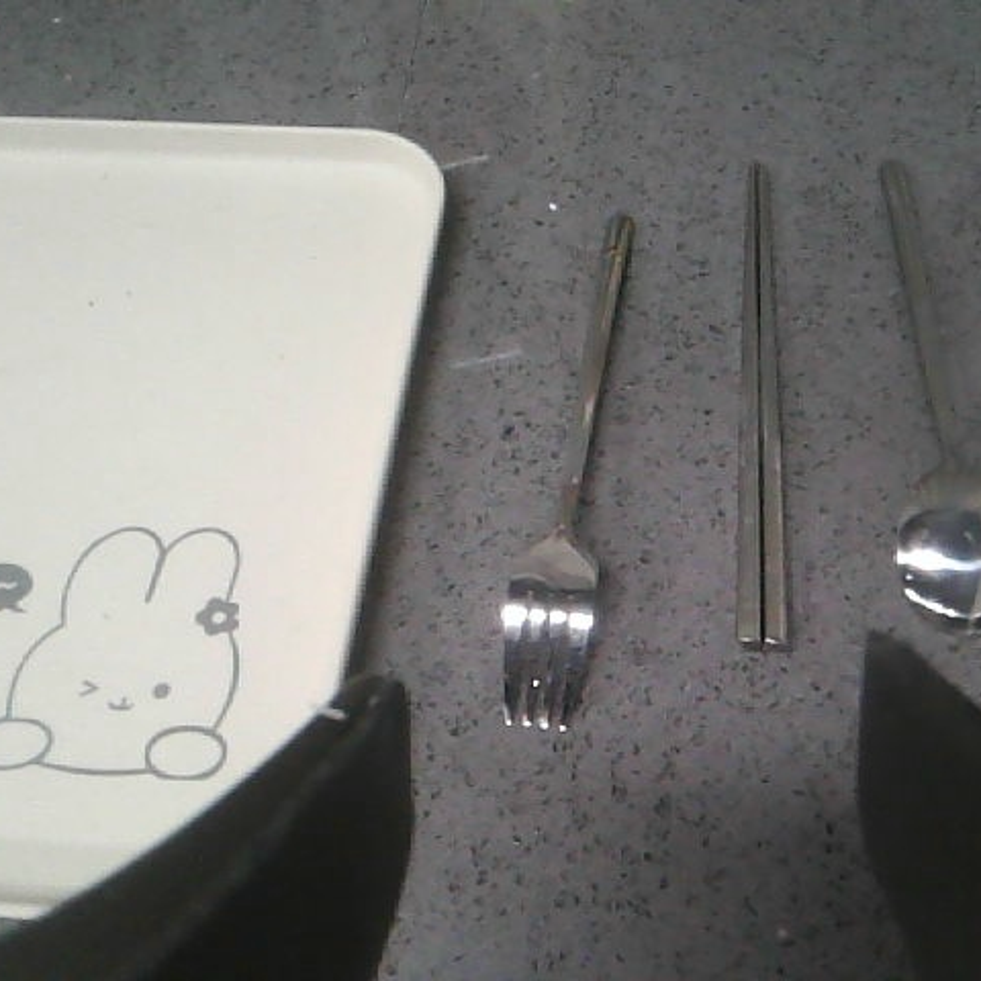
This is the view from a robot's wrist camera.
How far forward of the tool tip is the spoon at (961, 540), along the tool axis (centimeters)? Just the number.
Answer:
16.6
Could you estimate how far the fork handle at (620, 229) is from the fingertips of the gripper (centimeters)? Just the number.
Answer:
26.7
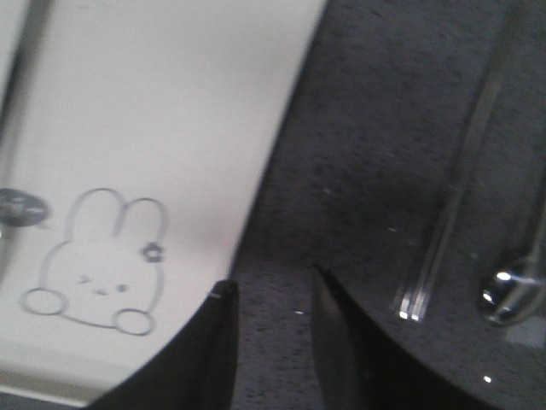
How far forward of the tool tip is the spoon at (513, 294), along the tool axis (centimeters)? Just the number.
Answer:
11.8
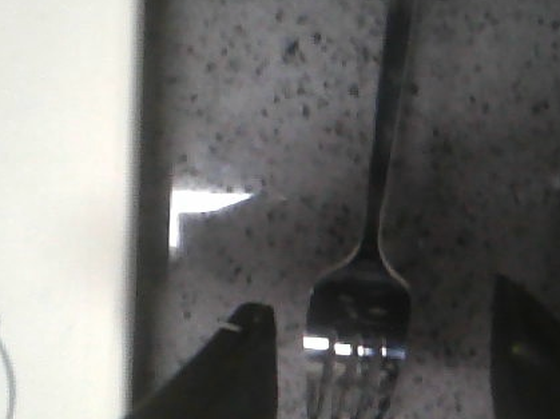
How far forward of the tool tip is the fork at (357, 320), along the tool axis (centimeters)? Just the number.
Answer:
3.9
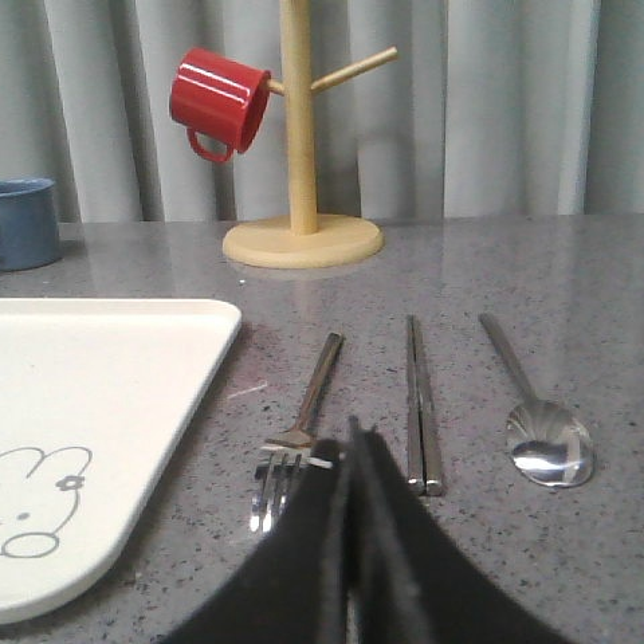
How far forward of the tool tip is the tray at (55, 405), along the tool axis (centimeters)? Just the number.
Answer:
20.7
